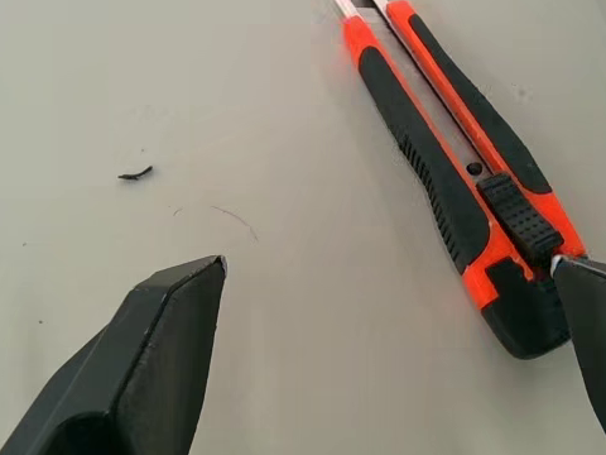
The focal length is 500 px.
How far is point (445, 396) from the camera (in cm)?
14.5
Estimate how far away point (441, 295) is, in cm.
15.6
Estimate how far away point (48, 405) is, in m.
0.060
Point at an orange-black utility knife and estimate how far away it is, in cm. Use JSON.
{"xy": [504, 224], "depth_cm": 15.0}
